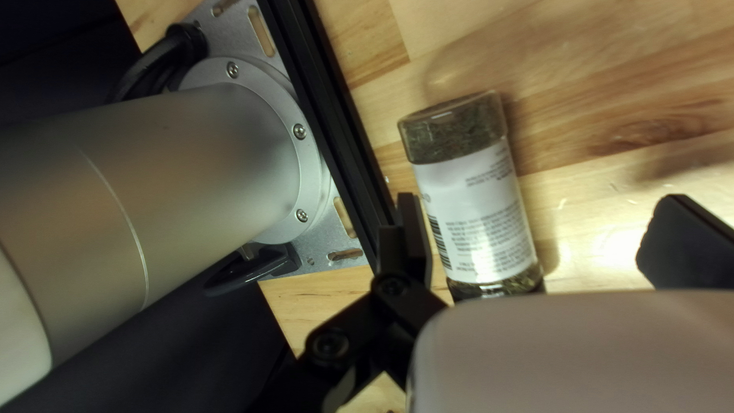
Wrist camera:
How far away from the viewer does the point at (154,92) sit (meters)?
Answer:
0.27m
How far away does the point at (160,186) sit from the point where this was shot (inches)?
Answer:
7in
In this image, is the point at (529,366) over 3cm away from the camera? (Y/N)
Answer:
Y
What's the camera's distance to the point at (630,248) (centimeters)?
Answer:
19cm
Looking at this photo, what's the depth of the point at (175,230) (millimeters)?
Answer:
180mm
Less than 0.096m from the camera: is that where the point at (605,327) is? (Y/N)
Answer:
Y
